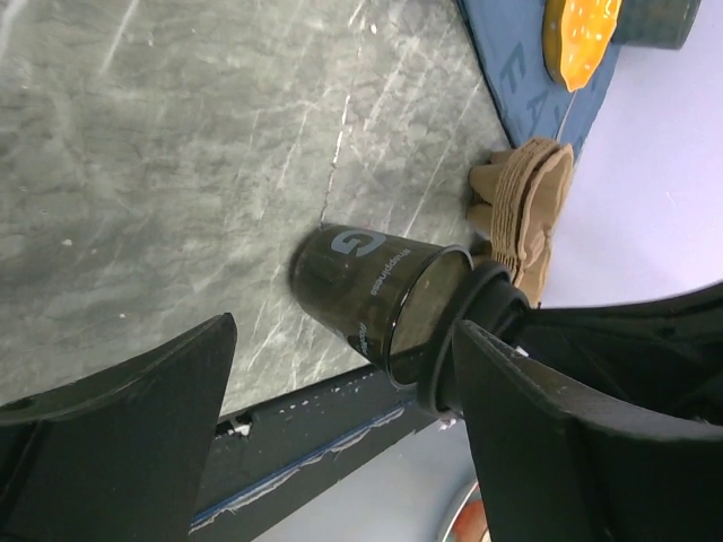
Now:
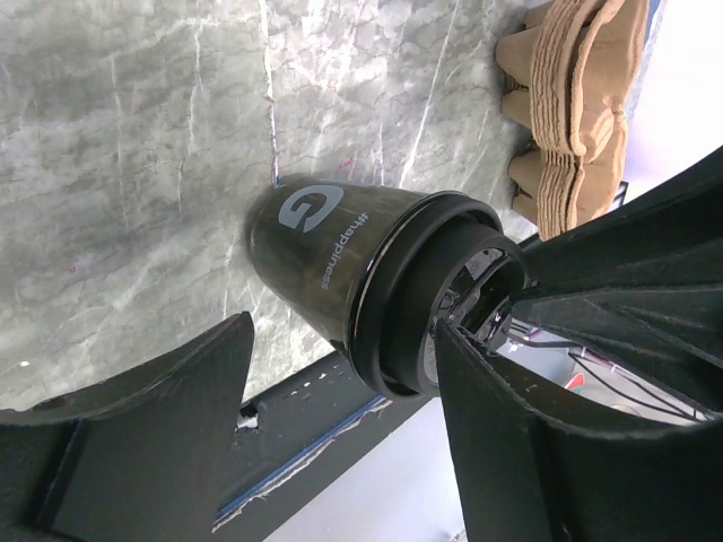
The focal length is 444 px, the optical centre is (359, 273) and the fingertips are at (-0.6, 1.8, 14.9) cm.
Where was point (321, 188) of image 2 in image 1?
[363, 232]
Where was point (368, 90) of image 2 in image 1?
[390, 178]
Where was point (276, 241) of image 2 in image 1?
[327, 263]
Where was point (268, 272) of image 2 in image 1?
[305, 291]
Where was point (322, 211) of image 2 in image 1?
[371, 245]
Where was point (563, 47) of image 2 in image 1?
[520, 180]
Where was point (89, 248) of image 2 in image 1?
[196, 237]
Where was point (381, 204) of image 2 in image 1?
[415, 247]
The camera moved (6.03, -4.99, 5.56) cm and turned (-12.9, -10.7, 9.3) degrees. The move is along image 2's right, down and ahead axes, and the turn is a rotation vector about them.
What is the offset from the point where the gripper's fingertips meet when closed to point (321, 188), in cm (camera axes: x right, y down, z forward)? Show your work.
In image 1: (363, 232)
Lens distortion: small
Without the rotation = (363, 232) rotated by (12.9, 10.7, -9.3) degrees = (434, 118)
Parallax in x = 434 - 321 = 113 px
Pixels from centre = 434 - 359 = 75 px
Depth = (focal length * move right - pixels from centre * move ahead) / parallax = (444 * 6.03 - 75 * 5.56) / 113 = (2677.32 - 417) / 113 = 2260.32 / 113 = 20.0 cm
Right of the camera = (x - centre x) * depth / focal length = (321 - 359) * 20.0 / 444 = -1.7 cm
Down from the camera = (y - centre y) * depth / focal length = (188 - 273) * 20.0 / 444 = -3.8 cm
Offset = (right, down, depth) - fingertips = (-1.7, -3.8, 20.0) - (-0.6, 1.8, 14.9) = (-1.1, -5.6, 5.1) cm
If I closed now, would that point be between the fingertips? no
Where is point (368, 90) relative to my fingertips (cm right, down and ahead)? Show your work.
In image 1: (390, 178)
Lens distortion: small
Without the rotation = (390, 178) rotated by (12.9, 10.7, -9.3) degrees = (455, 50)
Parallax in x = 455 - 368 = 87 px
Pixels from centre = 455 - 359 = 96 px
Depth = (focal length * move right - pixels from centre * move ahead) / parallax = (444 * 6.03 - 96 * 5.56) / 87 = (2677.32 - 533.76) / 87 = 2143.56 / 87 = 24.6 cm
Right of the camera = (x - centre x) * depth / focal length = (368 - 359) * 24.6 / 444 = 0.5 cm
Down from the camera = (y - centre y) * depth / focal length = (90 - 273) * 24.6 / 444 = -10.1 cm
Offset = (right, down, depth) - fingertips = (0.5, -10.1, 24.6) - (-0.6, 1.8, 14.9) = (1.1, -11.9, 9.7) cm
If I closed now, would that point be between the fingertips? no
